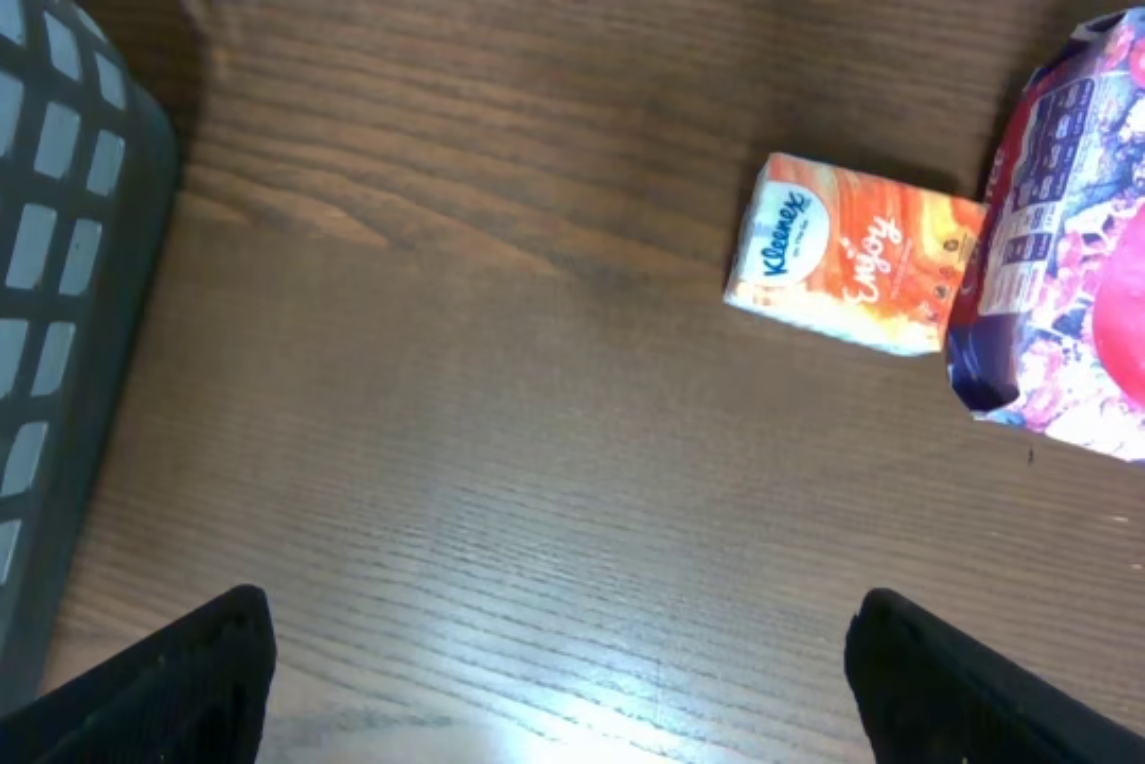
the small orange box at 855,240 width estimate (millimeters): 73
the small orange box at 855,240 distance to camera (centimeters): 23.0
